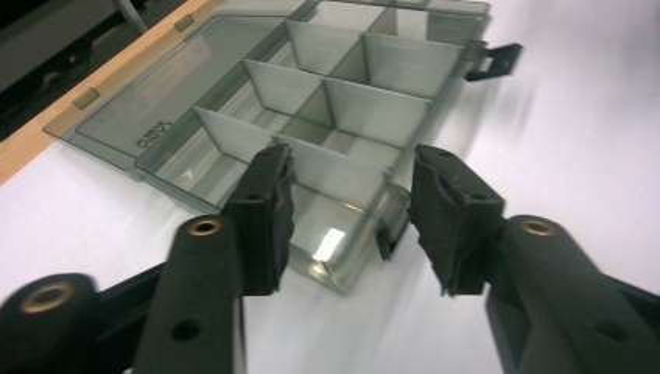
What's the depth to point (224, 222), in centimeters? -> 7.8 cm or so.
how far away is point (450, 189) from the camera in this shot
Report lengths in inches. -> Estimated at 3.2 in.
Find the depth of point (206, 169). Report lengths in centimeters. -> Approximately 22.4 cm.
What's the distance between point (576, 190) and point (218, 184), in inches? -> It's about 8.0 in.
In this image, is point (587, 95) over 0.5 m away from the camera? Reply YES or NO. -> NO.
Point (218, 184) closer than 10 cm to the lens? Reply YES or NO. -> NO.
